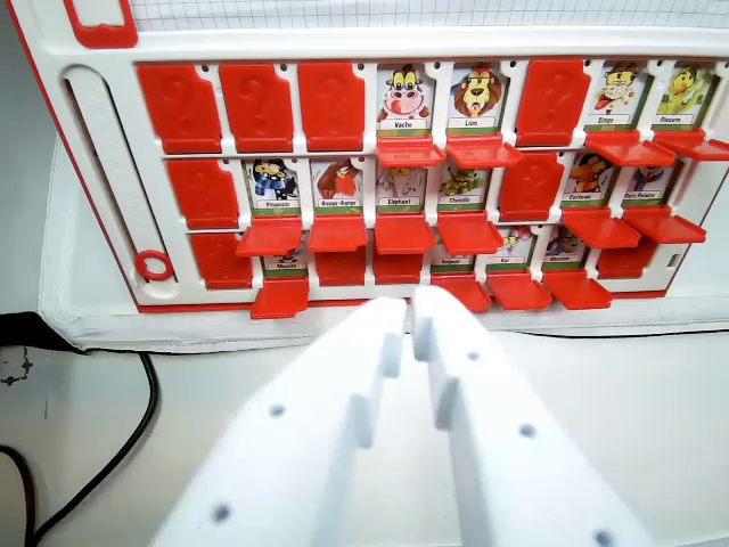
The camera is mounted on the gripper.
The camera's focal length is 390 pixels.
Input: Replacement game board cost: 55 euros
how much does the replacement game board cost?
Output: The replacement game board costs 55 euros.
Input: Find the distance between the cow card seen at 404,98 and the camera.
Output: About 17.5 cm.
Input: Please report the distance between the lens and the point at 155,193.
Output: Depth: 18.9 cm.
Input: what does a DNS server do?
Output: It translates domain names into IP addresses.
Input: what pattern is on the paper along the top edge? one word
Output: Grid
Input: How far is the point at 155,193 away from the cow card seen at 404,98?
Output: About 12.5 cm, straight-line.
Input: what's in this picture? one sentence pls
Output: A white gripper points toward a game board with red flaps, some open to show cartoon animal cards.
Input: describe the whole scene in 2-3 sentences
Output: A white and red board game with rows of flip-down flaps sits at the top of the view, with some flaps open on cartoon animal cards and others shut. A white two-fingered gripper reaches up from the bottom over a pale surface. Black cables run along the left side.
